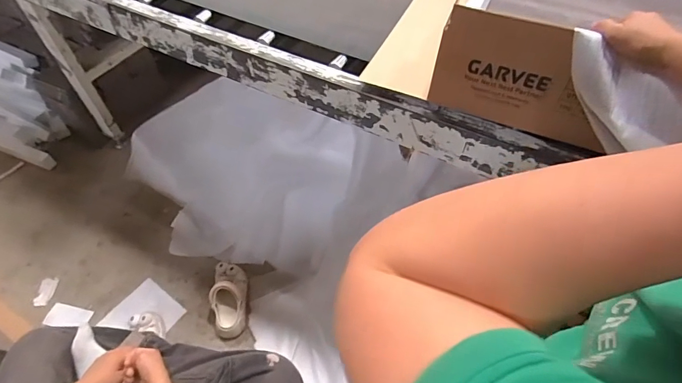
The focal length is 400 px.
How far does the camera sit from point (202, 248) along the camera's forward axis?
4.662 feet

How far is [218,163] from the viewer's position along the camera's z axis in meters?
1.525

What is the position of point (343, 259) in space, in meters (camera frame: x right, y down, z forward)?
(0.007, 0.203, 1.188)

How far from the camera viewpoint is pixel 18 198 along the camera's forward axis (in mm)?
1637

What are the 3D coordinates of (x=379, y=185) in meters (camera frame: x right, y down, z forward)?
(0.136, -0.020, 1.411)

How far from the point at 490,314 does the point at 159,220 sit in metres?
1.644

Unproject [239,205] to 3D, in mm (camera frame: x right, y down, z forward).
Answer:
(-384, 52, 1507)

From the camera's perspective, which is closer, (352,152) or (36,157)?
(352,152)

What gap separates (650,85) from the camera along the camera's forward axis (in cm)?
53.1

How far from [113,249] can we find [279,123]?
0.775m

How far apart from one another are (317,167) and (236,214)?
0.352 meters

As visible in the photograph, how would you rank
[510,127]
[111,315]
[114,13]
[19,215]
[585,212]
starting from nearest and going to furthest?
[585,212]
[510,127]
[114,13]
[111,315]
[19,215]

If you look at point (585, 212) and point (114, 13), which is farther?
point (114, 13)

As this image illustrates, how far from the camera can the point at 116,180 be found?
169.4cm

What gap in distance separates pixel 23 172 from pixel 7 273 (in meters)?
0.488

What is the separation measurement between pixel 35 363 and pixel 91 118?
1275 mm

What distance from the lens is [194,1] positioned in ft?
3.505

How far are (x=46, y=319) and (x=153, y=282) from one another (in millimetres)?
366

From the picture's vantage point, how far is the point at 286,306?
1.332 metres

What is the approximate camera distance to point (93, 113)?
1.648 metres

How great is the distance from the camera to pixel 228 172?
152.5cm

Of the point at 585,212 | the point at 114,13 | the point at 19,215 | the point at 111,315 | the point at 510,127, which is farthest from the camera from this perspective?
the point at 19,215

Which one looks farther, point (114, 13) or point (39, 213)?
point (39, 213)
